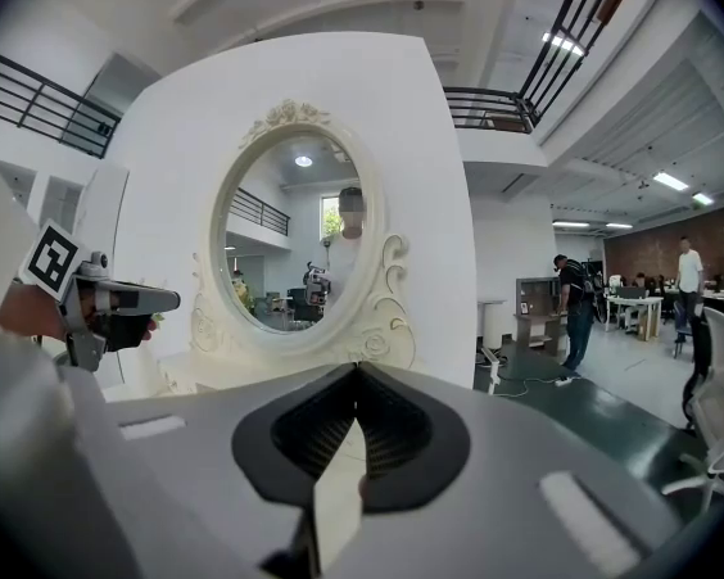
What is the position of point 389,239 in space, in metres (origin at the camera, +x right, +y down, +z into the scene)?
(0.063, -0.113, 0.429)

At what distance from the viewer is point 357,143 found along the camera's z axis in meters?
0.43

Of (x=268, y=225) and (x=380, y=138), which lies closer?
(x=380, y=138)

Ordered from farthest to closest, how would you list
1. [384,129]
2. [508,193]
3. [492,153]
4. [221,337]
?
[508,193], [492,153], [221,337], [384,129]

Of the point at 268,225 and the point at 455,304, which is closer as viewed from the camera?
the point at 455,304

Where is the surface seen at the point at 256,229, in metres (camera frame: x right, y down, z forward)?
(-0.351, -0.194, 0.576)

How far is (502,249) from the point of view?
125.54 inches

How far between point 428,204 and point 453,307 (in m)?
0.27

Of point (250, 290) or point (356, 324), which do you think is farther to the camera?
point (250, 290)

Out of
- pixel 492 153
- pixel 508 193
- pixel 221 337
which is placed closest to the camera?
pixel 221 337

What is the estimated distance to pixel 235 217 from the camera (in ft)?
1.91

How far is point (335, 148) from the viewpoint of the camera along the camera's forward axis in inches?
18.58

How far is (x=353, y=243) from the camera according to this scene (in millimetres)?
487

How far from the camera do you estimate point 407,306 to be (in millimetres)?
478

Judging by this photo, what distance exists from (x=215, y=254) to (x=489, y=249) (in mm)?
4001

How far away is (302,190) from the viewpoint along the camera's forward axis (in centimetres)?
54.0

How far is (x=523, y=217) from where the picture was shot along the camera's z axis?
3011 millimetres

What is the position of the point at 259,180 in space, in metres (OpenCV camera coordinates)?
(-0.356, -0.372, 0.565)

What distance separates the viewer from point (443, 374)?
478mm

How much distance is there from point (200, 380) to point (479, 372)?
3.12 m

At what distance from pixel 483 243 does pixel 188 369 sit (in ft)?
13.47

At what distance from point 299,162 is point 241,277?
420 mm

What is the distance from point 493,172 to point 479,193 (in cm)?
92.6
